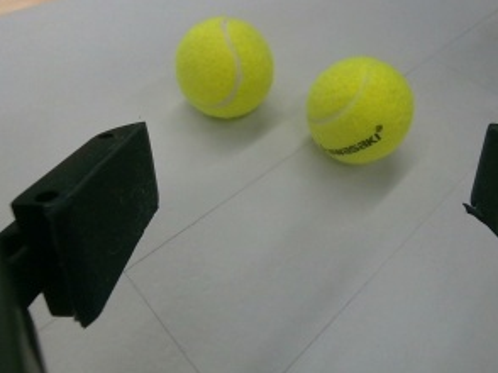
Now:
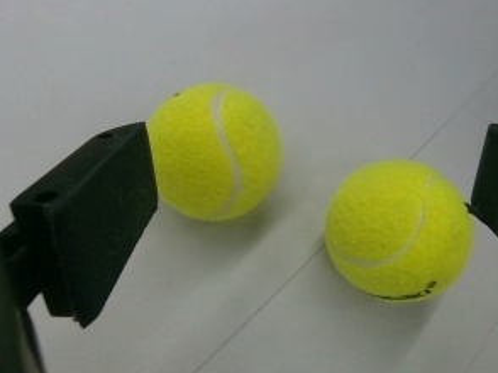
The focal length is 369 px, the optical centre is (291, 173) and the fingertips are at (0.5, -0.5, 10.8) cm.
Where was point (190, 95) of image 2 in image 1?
[205, 23]
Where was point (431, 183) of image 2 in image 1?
[375, 60]
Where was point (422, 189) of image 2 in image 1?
[368, 62]
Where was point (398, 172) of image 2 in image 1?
[352, 57]
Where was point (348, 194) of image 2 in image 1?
[318, 78]
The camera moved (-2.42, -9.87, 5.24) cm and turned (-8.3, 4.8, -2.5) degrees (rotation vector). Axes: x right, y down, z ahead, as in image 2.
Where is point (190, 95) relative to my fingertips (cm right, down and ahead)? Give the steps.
In image 1: (205, 23)
Lens distortion: small
Corrected for the turn = (205, 23) rotated by (8.3, -4.8, 2.5) degrees = (172, -53)
Shift in y = -53 - 95 = -148 px
Pixels from centre = -53 - 173 = -226 px
Depth = (focal length * move down - pixels from centre * move ahead) / shift = (369 * (-9.87) - (-226) * 5.24) / (-148) = (-3642.03 - (-1184.24)) / (-148) = -2457.79 / (-148) = 16.6 cm
Right of the camera = (x - centre x) * depth / focal length = (190 - 291) * 16.6 / 369 = -4.5 cm
Down from the camera = (y - centre y) * depth / focal length = (95 - 173) * 16.6 / 369 = -3.5 cm
From the fingertips = (right, down, depth) - fingertips = (-4.5, -3.5, 16.6) - (0.5, -0.5, 10.8) = (-5.0, -3.0, 5.8) cm
Is that point where the fingertips would close? no
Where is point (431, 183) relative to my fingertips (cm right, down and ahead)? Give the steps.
In image 1: (375, 60)
Lens distortion: small
Corrected for the turn = (375, 60) rotated by (8.3, -4.8, 2.5) degrees = (353, 4)
Shift in y = 4 - 183 = -179 px
Pixels from centre = 4 - 173 = -169 px
Depth = (focal length * move down - pixels from centre * move ahead) / shift = (369 * (-9.87) - (-169) * 5.24) / (-179) = (-3642.03 - (-885.56)) / (-179) = -2756.47 / (-179) = 15.4 cm
Right of the camera = (x - centre x) * depth / focal length = (431 - 291) * 15.4 / 369 = 5.8 cm
Down from the camera = (y - centre y) * depth / focal length = (183 - 173) * 15.4 / 369 = 0.4 cm
From the fingertips = (right, down, depth) - fingertips = (5.8, 0.4, 15.4) - (0.5, -0.5, 10.8) = (5.3, 0.9, 4.6) cm
Is that point where the fingertips would close? no
